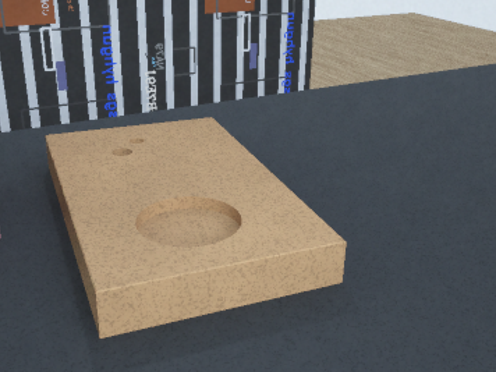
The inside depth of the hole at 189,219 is 0.6 centimetres.
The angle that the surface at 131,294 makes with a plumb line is 0°.
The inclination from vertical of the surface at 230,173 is 90°.
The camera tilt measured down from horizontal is 25°.
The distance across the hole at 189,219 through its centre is 4.6 centimetres.
